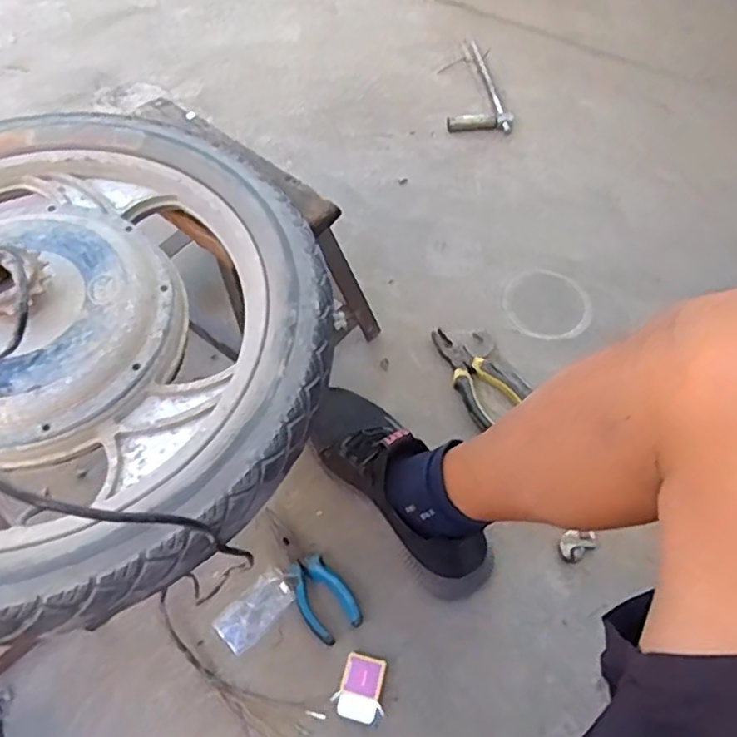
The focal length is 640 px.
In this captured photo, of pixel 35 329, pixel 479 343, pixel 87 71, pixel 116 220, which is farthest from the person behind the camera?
pixel 87 71

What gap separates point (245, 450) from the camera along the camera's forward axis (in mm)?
431

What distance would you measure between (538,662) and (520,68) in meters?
0.90

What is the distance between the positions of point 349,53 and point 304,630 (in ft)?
3.02

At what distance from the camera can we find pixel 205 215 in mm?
566

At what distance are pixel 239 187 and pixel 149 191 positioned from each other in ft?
0.30

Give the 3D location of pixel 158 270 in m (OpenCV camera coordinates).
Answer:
(-0.168, -0.078, 0.512)

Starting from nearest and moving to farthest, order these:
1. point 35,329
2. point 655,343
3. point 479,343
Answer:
1. point 655,343
2. point 35,329
3. point 479,343

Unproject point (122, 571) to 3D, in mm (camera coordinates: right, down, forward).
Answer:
(-153, 126, 397)

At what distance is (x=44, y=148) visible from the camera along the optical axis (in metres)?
0.57

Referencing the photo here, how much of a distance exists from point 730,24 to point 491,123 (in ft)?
1.47

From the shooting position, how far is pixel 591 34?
109.9cm

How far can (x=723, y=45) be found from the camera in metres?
1.07

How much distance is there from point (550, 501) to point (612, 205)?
63.7 cm

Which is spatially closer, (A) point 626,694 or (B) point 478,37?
(A) point 626,694

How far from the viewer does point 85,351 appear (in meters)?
0.46

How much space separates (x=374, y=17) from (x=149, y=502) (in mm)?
1003

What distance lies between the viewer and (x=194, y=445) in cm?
45.0

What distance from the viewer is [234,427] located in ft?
1.48

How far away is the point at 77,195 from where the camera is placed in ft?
1.90

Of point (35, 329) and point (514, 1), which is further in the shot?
point (514, 1)

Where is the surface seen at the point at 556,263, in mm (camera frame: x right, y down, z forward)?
(272, -152, 924)

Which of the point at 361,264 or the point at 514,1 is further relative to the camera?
the point at 514,1
